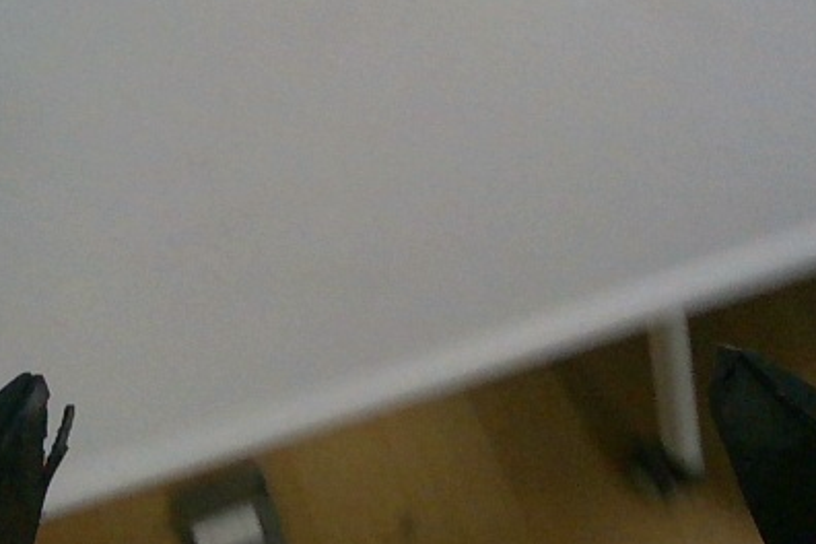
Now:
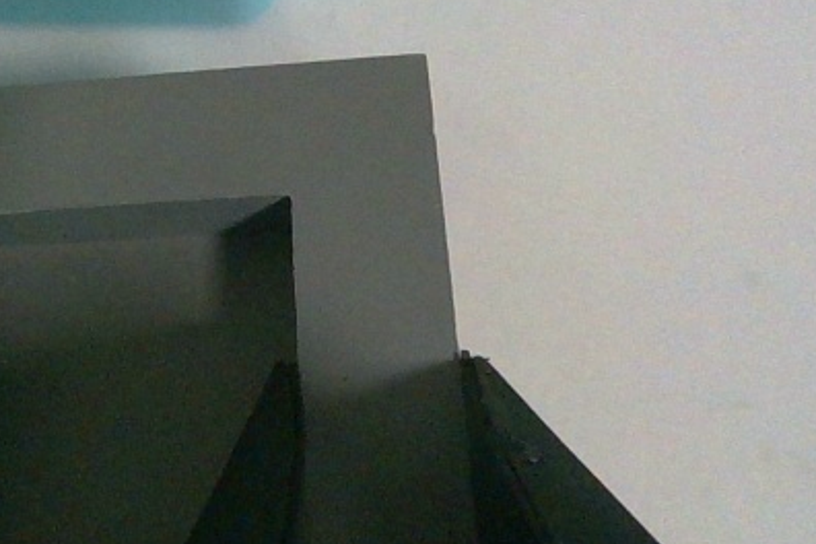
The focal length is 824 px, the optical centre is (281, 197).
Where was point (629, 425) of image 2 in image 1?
[75, 208]
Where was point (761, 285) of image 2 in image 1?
[136, 127]
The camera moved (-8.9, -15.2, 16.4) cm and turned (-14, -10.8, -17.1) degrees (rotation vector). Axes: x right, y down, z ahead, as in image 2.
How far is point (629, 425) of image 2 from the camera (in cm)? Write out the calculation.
In image 1: (75, 208)
Lens distortion: small
Corrected for the turn = (75, 208) rotated by (14, 10.8, 17.1) degrees = (265, -31)
Parallax in y = -31 - 425 = -456 px
Pixels from centre = -31 - 197 = -228 px
Depth = (focal length · move down - pixels from centre · move ahead) / parallax = (824 · (-15.2) - (-228) · 16.4) / (-456) = (-12524.8 - (-3739.2)) / (-456) = -8785.6 / (-456) = 19.3 cm
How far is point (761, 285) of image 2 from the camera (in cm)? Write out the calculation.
In image 1: (136, 127)
Lens distortion: small
Corrected for the turn = (136, 127) rotated by (14, 10.8, 17.1) degrees = (347, -98)
Parallax in x = 347 - 761 = -414 px
Pixels from centre = 347 - 281 = 66 px
Depth = (focal length · move right - pixels from centre · move ahead) / parallax = (824 · (-8.9) - 66 · 16.4) / (-414) = (-7333.6 - 1082.4) / (-414) = -8416 / (-414) = 20.3 cm
